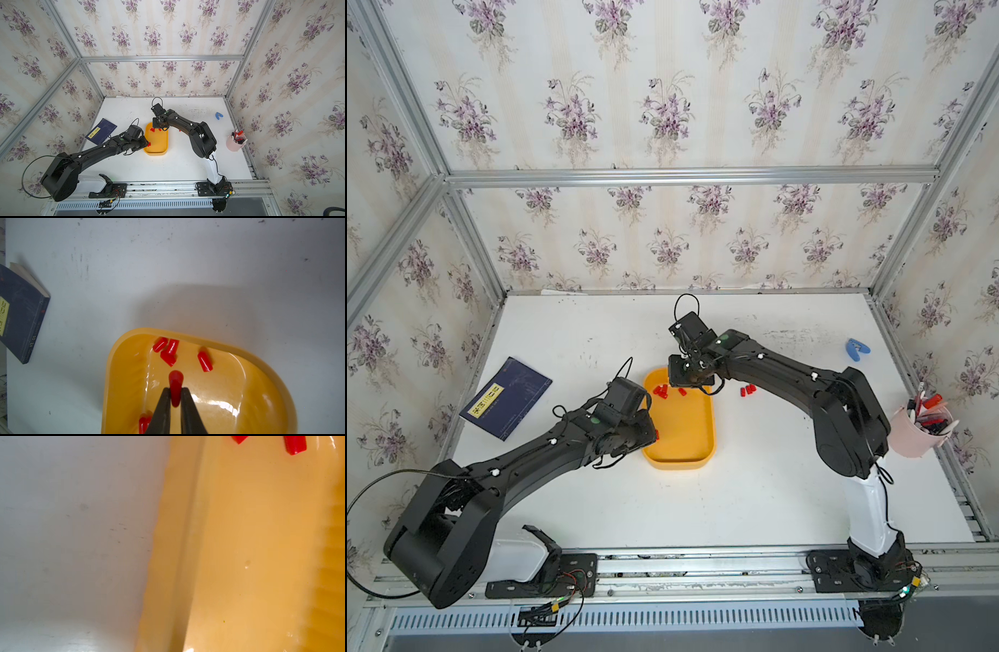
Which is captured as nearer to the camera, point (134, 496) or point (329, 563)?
point (134, 496)

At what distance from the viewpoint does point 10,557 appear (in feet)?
0.36

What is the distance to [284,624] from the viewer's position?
0.18 meters

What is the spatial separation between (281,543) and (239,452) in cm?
6.8

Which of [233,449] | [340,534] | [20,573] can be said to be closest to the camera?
[20,573]

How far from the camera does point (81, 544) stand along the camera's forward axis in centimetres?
12.0

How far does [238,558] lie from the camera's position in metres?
0.16

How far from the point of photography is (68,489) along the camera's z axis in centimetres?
11.5

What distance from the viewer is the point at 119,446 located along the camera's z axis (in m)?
0.12

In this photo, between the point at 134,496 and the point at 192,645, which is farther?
the point at 192,645

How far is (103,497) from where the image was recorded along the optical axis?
12.2cm

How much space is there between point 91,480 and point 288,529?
13.6 centimetres

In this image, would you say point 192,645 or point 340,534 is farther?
point 340,534

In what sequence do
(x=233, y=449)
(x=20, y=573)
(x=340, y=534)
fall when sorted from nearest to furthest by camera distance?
(x=20, y=573), (x=233, y=449), (x=340, y=534)

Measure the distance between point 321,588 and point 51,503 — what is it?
19.2 cm

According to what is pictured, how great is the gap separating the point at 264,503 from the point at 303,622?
0.10 meters

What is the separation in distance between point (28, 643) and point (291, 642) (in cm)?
18.1

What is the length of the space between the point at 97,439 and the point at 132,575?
0.213 ft

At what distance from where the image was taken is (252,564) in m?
0.16

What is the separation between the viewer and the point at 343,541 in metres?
0.17

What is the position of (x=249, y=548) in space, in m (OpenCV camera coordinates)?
(0.052, 0.003, 0.159)

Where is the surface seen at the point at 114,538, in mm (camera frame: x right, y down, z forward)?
(-29, -2, 126)

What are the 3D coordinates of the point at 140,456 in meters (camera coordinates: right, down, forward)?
(-0.016, -0.042, 0.127)
